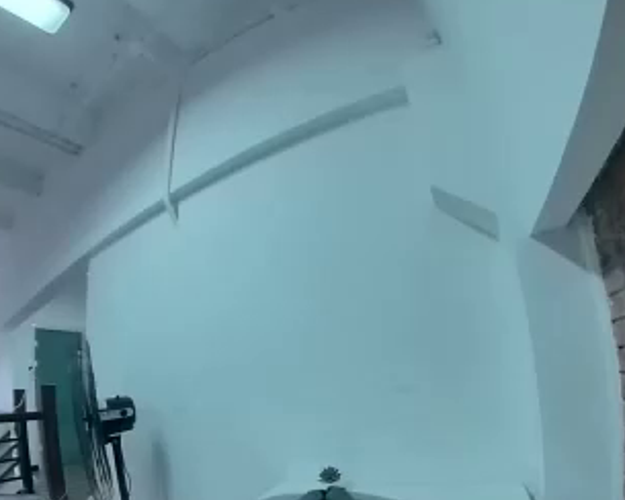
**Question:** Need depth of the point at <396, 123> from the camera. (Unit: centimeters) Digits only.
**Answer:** 114.6

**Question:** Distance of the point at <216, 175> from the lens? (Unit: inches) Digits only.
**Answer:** 58.4

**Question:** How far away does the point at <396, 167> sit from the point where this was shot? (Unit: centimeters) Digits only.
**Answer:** 108.4

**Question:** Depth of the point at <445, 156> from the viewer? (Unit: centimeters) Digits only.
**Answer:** 85.0

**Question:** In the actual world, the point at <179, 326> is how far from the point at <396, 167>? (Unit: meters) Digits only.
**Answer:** 1.132

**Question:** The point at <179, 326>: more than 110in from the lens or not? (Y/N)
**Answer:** N

